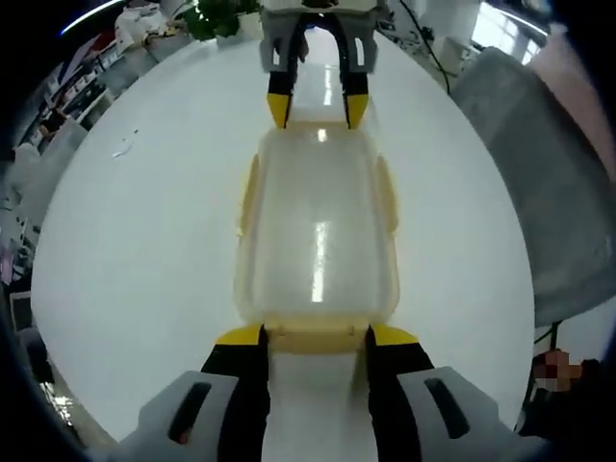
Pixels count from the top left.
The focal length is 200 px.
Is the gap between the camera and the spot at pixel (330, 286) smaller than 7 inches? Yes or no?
Yes.

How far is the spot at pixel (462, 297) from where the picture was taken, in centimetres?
The spot at pixel (462, 297) sits about 12.9 centimetres away.

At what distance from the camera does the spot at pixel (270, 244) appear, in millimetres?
That's 144 millimetres.

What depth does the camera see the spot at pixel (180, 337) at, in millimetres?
The depth is 119 millimetres.

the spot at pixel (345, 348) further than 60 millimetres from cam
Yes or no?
Yes.

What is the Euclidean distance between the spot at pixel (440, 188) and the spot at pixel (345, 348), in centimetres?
16.7 centimetres or so.

